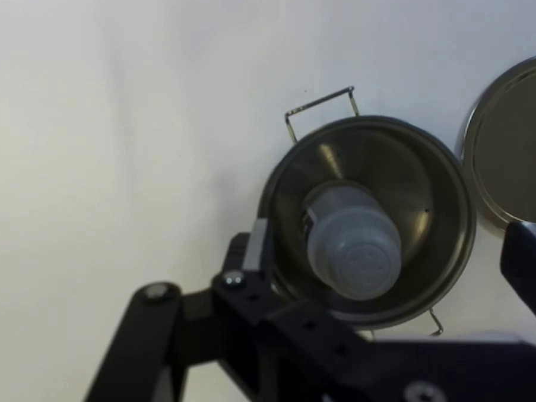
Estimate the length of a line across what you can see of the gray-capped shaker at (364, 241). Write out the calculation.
Actual span ≈ 3.6 cm
Edges: (306, 243), (401, 240)
Span in the image = √((401 − 306)² + (243 − 240)²) = 95 px
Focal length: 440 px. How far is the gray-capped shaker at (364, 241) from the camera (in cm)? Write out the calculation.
Distance = focal length × actual span ÷ span in the image = 440 × 3.6 ÷ 95 = 16.7 cm
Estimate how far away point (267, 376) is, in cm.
9.8
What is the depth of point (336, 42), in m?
0.217
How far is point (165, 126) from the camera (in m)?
0.222
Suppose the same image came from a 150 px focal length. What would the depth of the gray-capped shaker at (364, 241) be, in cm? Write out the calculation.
Distance = focal length × actual span ÷ span in the image = 150 × 3.6 ÷ 95 = 5.7 cm
